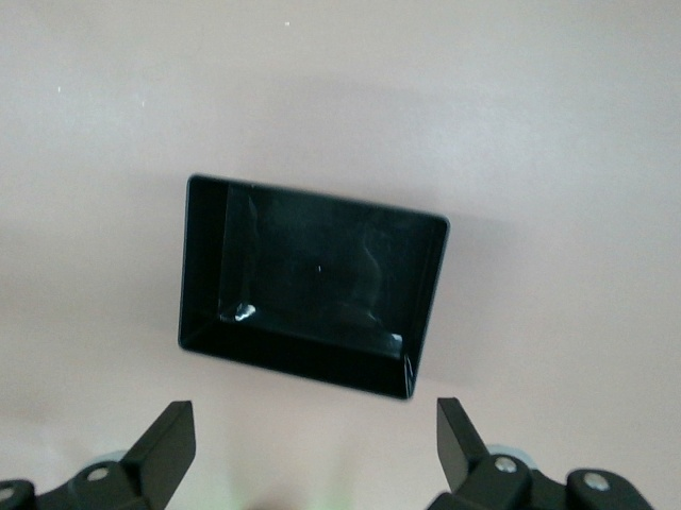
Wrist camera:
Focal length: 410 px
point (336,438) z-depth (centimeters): 66.6
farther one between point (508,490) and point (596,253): point (596,253)
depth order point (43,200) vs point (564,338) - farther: point (43,200)
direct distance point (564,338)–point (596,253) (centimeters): 12.5
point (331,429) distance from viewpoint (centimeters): 66.4
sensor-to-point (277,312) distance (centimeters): 63.3
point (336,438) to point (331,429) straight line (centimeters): 1.7
